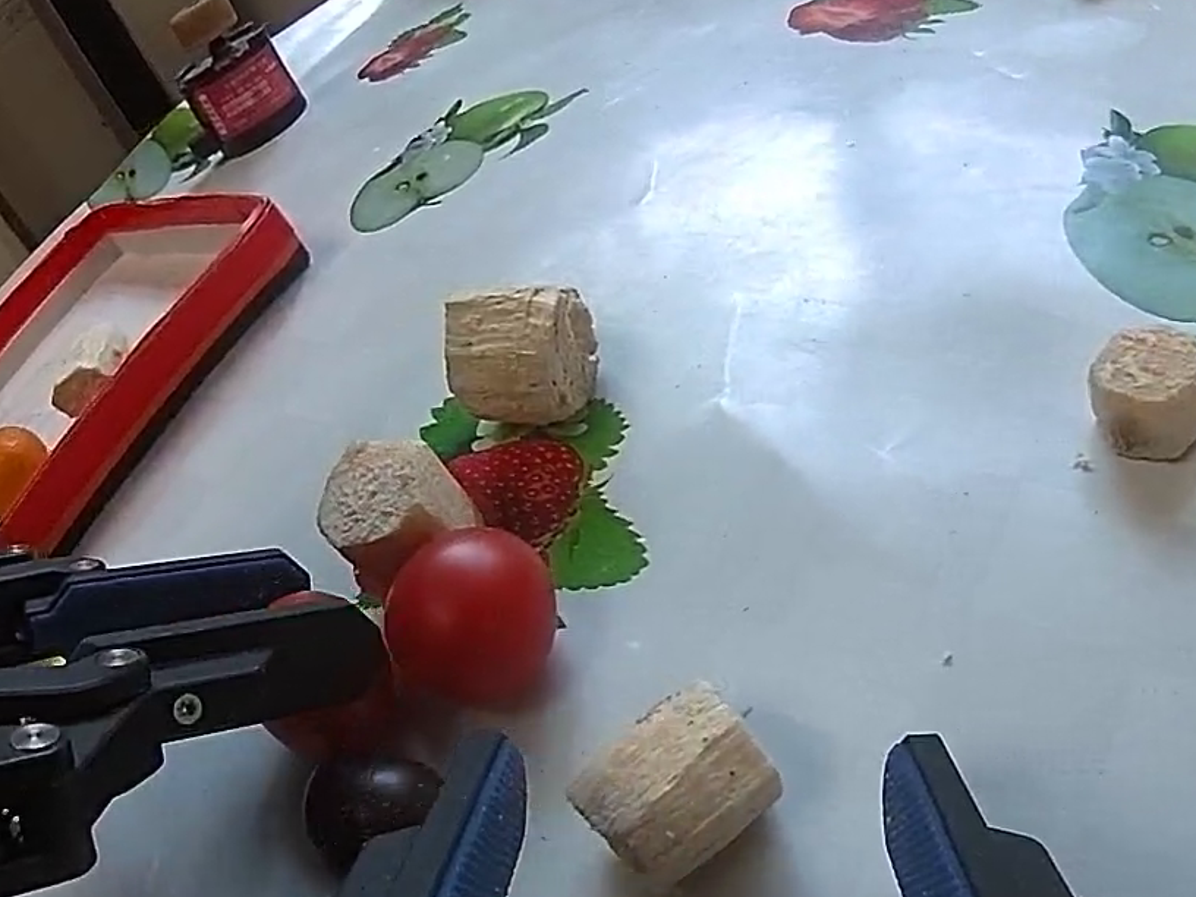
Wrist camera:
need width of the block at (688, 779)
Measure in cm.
~2.6 cm
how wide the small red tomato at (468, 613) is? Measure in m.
~0.031 m
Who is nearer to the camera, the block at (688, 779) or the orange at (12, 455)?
The block
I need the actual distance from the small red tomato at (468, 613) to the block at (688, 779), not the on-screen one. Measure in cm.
~5.1 cm
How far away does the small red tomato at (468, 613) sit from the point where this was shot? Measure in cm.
~15.3 cm
